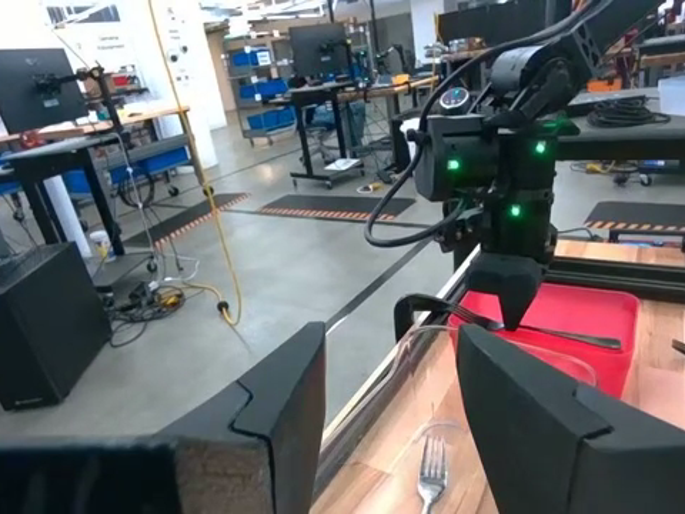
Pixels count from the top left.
(1) Checking: how far is the fork at pixel column 561, row 336 from my camera right now? Use a full sentence.
Solution: From the viewpoint of this photo, the fork at pixel column 561, row 336 is 54.2 cm away.
(2) Range to the red bin at pixel column 605, row 309? Use a full sentence.
Solution: The estimated depth of the red bin at pixel column 605, row 309 from the camera is 52.5 cm.
(3) pixel column 221, row 256 or pixel column 480, row 59 nearer to camera
Use a full sentence.
Solution: Depth-wise, of pixel column 221, row 256 and pixel column 480, row 59, the nearer is pixel column 480, row 59.
(4) hey which is further back, pixel column 541, row 139 or pixel column 179, row 219
Use a full sentence.
Solution: Of pixel column 541, row 139 and pixel column 179, row 219, the one sitting further away is pixel column 179, row 219.
(5) If I'm looking through this camera, how far away is pixel column 216, row 246? Use a full sentence.
Solution: The camera is separated from pixel column 216, row 246 by 353.9 cm.
(6) For this image, is pixel column 136, row 297 less than 500 cm away from the camera? Answer yes or no.
Solution: yes
(7) Straight-line distance, the red bin at pixel column 605, row 309 to the fork at pixel column 561, row 336? Use a full sentence.
Solution: A string stretched from the red bin at pixel column 605, row 309 to the fork at pixel column 561, row 336 would measure 5.8 cm.
(8) quick q: pixel column 594, row 132 under 40 cm from the cam? Answer yes or no.
Solution: no
